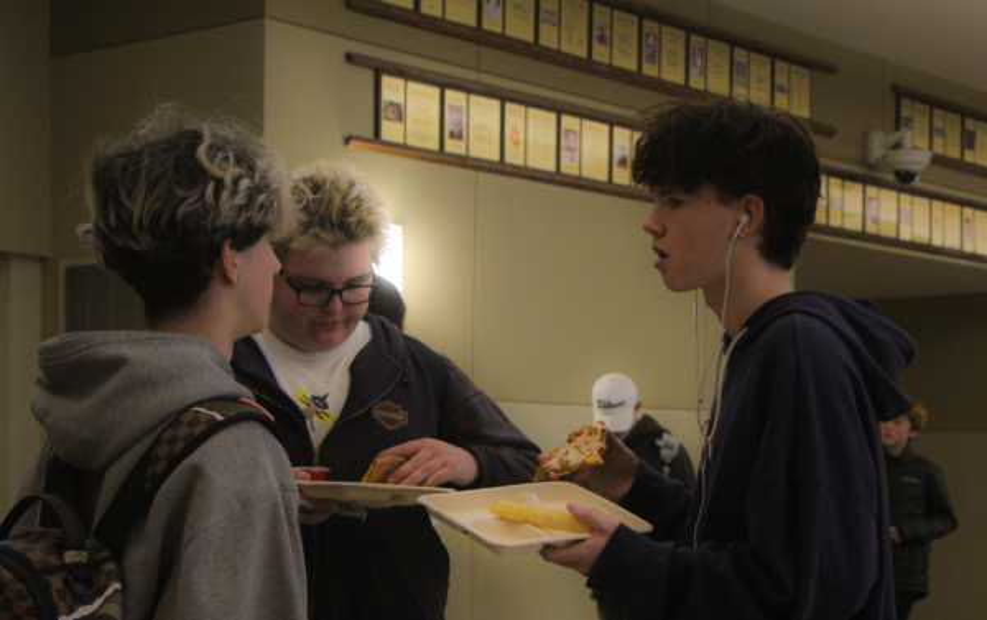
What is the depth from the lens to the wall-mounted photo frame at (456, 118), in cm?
448.0
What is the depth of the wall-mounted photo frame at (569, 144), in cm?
494.9
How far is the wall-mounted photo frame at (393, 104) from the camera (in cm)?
421.5
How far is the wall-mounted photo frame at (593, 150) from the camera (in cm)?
505.5
